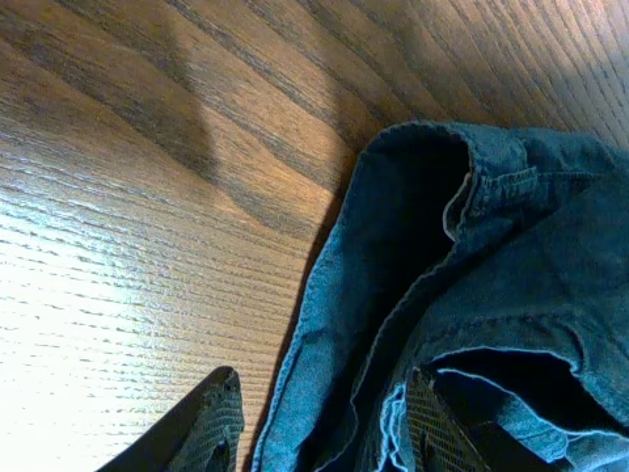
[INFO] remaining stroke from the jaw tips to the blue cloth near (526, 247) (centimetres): 4.9
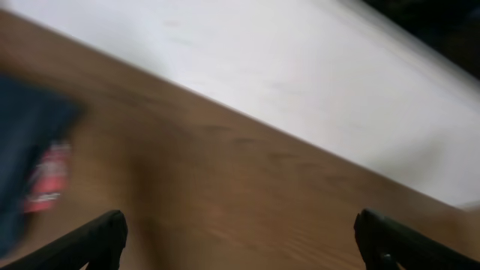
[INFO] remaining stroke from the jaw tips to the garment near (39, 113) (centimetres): 24.6
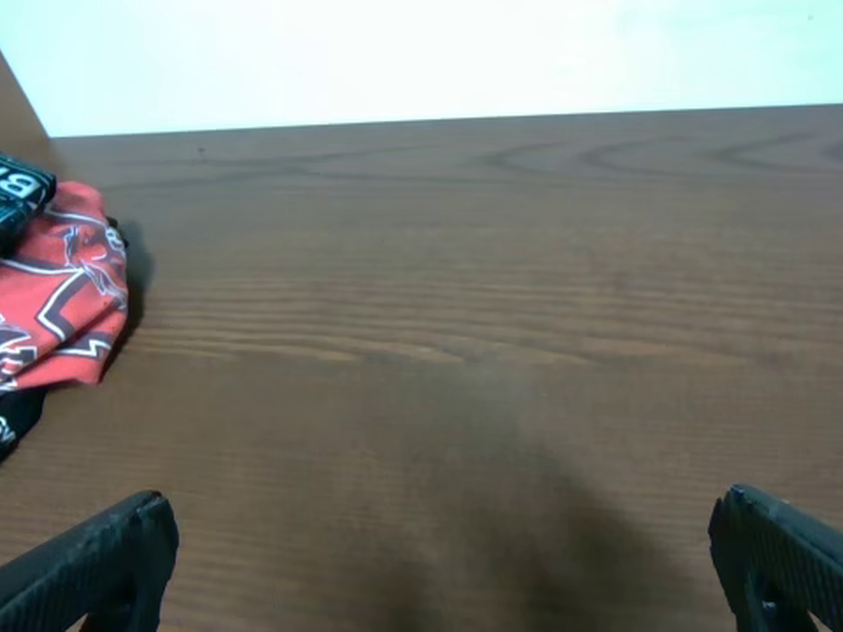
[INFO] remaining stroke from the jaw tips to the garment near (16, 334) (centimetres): 19.9
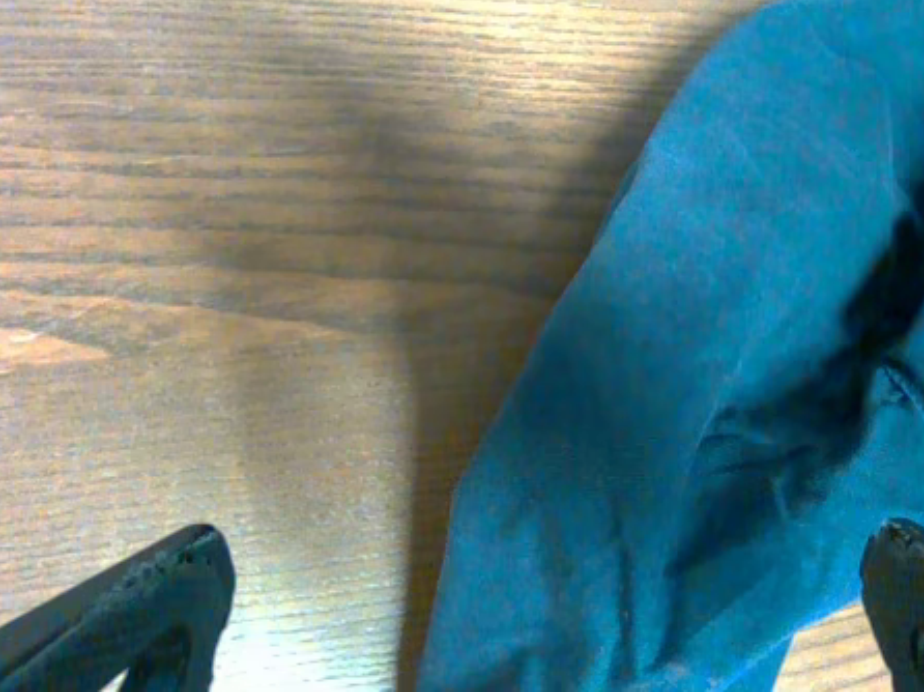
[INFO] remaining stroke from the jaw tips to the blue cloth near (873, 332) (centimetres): 15.2
